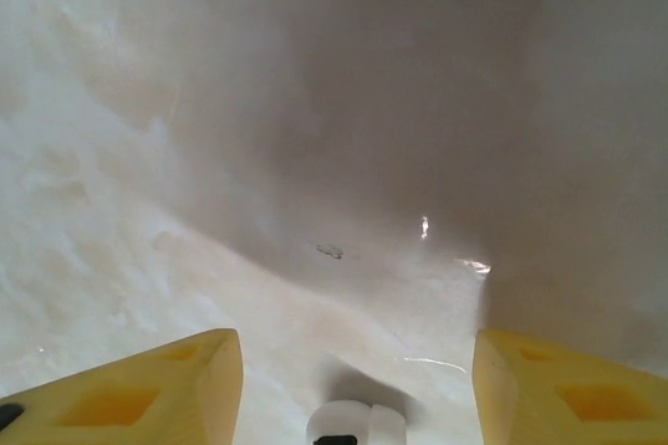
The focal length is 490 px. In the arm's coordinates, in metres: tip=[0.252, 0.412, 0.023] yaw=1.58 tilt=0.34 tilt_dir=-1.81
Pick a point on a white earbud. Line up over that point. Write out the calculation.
White earbud: at (347, 430)
Spot straight below the gripper: (375, 314)
Gap right in the picture ≈ -0.004 m
Gap up in the picture ≈ -0.027 m
Picture right, in the arm's axes = (cos(yaw), sin(yaw)) = (cos(1.58), sin(1.58)) = (-0.009, 1.000)
Picture up, in the arm's axes = (-sin(yaw), cos(yaw)) = (-1.000, -0.009)
Move = gap right × picture right + gap up × picture up = -0.004 × (-0.009, 1.000) + (-0.027) × (-1.000, -0.009) = (0.027, -0.004) m
Goal = tip + move = (0.252, 0.412) + (0.027, -0.004) = (0.279, 0.408) m
Length of the move = √(0.027² + (-0.004)²) = 0.027 m
Lined up to begin with (within 0.02 m)? 0.027 ≥ 0.02, so no
